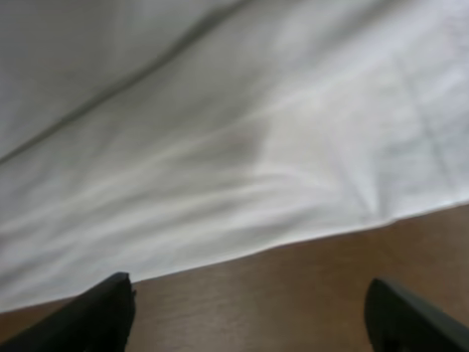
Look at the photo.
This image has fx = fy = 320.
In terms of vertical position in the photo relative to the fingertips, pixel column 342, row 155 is further up.
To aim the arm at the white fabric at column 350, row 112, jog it 4.6 cm right and 3.4 cm up.
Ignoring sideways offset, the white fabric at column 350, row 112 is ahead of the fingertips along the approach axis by 7.5 cm.
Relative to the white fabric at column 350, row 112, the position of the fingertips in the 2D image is lower.
